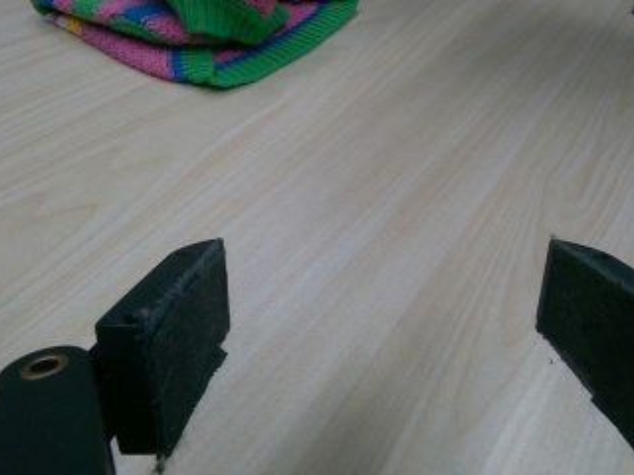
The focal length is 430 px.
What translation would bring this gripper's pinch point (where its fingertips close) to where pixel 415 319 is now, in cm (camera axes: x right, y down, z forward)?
(2.1, 2.4, 5.3)

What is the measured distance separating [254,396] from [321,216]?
0.082 meters

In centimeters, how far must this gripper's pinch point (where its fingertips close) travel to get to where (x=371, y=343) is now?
5.6

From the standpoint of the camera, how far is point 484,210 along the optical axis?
7.93 inches

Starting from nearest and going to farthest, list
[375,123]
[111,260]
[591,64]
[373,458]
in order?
[373,458]
[111,260]
[375,123]
[591,64]

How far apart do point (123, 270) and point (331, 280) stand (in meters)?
0.081

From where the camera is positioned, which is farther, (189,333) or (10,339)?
(10,339)

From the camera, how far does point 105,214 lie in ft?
0.612

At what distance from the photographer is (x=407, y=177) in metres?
0.211

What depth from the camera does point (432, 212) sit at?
0.651 ft

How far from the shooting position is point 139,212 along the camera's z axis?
0.188 metres

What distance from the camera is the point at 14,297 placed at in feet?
0.530

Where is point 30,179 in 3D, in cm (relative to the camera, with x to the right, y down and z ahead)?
(-12.5, -2.6, 19.6)

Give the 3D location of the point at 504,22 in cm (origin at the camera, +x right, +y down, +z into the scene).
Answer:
(14.3, -16.4, 31.6)

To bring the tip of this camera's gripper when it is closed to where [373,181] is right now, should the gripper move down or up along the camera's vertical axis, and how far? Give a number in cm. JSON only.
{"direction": "up", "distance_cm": 3.5}

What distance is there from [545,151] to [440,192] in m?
0.076

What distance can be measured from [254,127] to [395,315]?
0.123 metres

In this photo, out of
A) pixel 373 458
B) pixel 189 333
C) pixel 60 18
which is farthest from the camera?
pixel 60 18

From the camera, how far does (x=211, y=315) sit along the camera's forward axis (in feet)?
0.282

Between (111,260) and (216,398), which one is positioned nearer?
(216,398)

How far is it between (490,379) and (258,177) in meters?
0.132

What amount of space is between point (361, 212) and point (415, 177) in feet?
0.124

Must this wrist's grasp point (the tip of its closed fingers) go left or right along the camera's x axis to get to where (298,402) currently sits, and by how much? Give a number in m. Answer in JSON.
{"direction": "left", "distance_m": 0.024}

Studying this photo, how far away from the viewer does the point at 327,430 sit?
0.140m

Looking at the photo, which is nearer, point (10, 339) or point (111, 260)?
point (10, 339)

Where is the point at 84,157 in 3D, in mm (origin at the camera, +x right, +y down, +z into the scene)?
(-107, -37, 205)

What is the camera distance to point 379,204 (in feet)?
0.653
